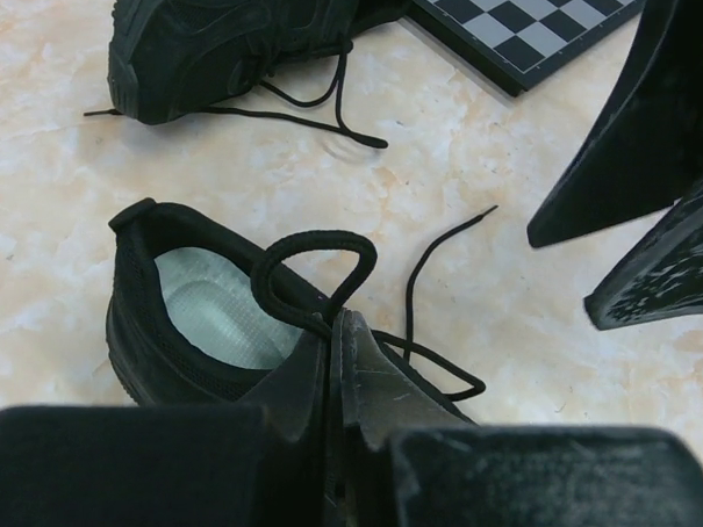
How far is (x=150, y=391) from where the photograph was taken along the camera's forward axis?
8.53 inches

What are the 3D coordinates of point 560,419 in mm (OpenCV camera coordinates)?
(125, 94, 303)

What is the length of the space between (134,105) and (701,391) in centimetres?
39.7

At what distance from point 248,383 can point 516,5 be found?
1.465 ft

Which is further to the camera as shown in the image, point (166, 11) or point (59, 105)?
point (59, 105)

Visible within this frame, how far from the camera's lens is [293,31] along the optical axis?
13.27 inches

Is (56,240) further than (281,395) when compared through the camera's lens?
Yes

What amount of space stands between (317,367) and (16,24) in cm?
44.0

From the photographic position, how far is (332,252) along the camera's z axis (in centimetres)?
33.3

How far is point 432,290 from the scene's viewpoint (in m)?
0.332

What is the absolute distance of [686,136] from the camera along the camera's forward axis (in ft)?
0.655

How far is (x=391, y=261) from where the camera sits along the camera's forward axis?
33.7cm

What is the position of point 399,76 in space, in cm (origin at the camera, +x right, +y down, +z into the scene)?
(4.0, -16.0, 42.7)

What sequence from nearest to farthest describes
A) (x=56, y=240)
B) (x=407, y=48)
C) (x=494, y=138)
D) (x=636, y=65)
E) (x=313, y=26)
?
(x=636, y=65) < (x=56, y=240) < (x=313, y=26) < (x=494, y=138) < (x=407, y=48)

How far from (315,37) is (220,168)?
0.377 feet

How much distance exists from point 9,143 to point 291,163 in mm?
191

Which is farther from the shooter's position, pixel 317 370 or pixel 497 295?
pixel 497 295

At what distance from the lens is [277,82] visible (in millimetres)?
396

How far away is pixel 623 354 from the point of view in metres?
0.332

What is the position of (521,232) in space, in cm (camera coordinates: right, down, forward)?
(12.3, -2.2, 36.7)

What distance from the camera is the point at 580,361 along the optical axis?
324 mm

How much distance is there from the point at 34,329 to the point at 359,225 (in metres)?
0.207

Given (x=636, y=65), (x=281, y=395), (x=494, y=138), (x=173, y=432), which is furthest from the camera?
(x=494, y=138)
